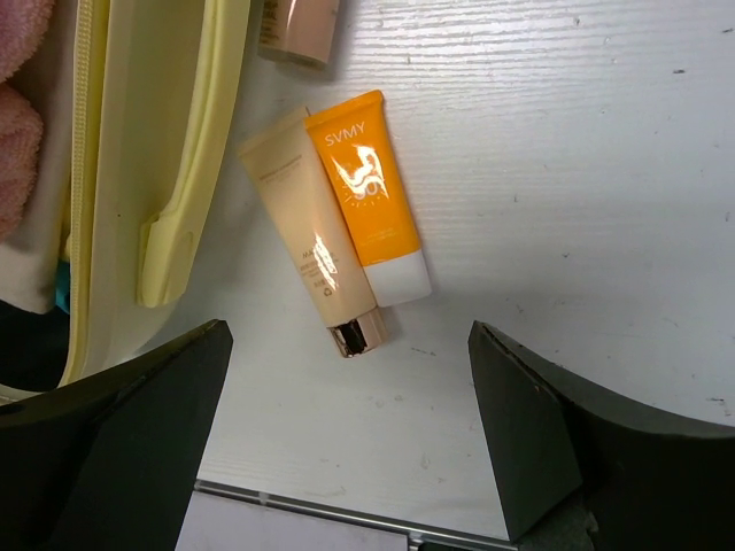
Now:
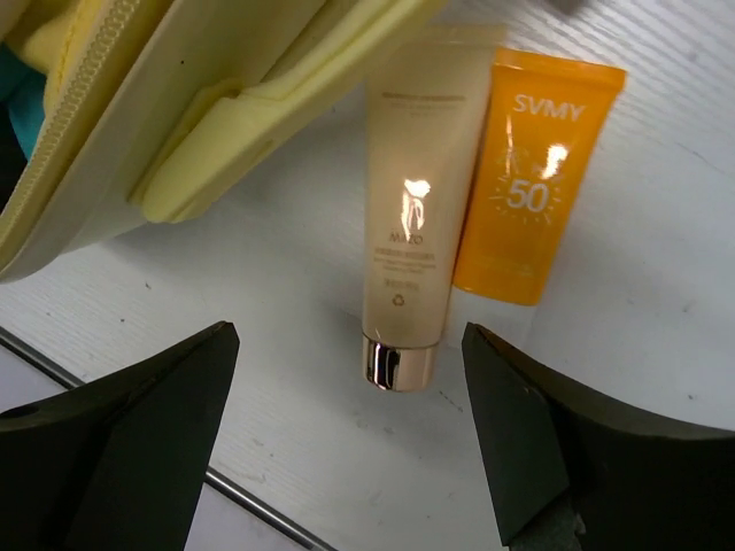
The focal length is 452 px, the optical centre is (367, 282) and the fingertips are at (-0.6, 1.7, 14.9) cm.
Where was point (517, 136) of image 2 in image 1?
[338, 158]
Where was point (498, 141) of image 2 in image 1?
[332, 167]
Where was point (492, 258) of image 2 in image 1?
[370, 236]
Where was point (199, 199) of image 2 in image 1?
[170, 283]
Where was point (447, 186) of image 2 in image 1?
[321, 208]
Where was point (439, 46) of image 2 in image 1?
[275, 136]
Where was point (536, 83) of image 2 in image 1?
[333, 124]
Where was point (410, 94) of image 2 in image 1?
[273, 170]
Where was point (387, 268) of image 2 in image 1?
[311, 275]
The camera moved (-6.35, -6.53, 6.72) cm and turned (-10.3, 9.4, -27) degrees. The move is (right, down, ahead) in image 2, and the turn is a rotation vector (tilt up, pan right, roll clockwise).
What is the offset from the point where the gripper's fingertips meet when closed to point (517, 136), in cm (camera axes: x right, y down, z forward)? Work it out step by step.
In image 1: (338, 158)
Lens distortion: small
Corrected for the turn = (338, 158) rotated by (10.3, -9.4, 27) degrees = (345, 48)
Parallax in x = 345 - 517 = -172 px
Pixels from centre = 345 - 367 = -22 px
Depth = (focal length * move right - pixels from centre * move ahead) / parallax = (452 * (-6.35) - (-22) * 6.72) / (-172) = (-2870.2 - (-147.84)) / (-172) = -2722.36 / (-172) = 15.8 cm
Right of the camera = (x - centre x) * depth / focal length = (517 - 367) * 15.8 / 452 = 5.2 cm
Down from the camera = (y - centre y) * depth / focal length = (136 - 282) * 15.8 / 452 = -5.1 cm
From the fingertips = (right, down, depth) - fingertips = (5.2, -5.1, 15.8) - (-0.6, 1.7, 14.9) = (5.8, -6.8, 0.9) cm
Between the fingers? no
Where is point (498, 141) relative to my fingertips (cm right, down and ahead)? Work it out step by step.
In image 1: (332, 167)
Lens distortion: small
Corrected for the turn = (332, 167) rotated by (10.3, -9.4, 27) degrees = (335, 54)
Parallax in x = 335 - 498 = -163 px
Pixels from centre = 335 - 367 = -32 px
Depth = (focal length * move right - pixels from centre * move ahead) / parallax = (452 * (-6.35) - (-32) * 6.72) / (-163) = (-2870.2 - (-215.04)) / (-163) = -2655.16 / (-163) = 16.3 cm
Right of the camera = (x - centre x) * depth / focal length = (498 - 367) * 16.3 / 452 = 4.7 cm
Down from the camera = (y - centre y) * depth / focal length = (141 - 282) * 16.3 / 452 = -5.1 cm
From the fingertips = (right, down, depth) - fingertips = (4.7, -5.1, 16.3) - (-0.6, 1.7, 14.9) = (5.3, -6.8, 1.4) cm
Between the fingers? no
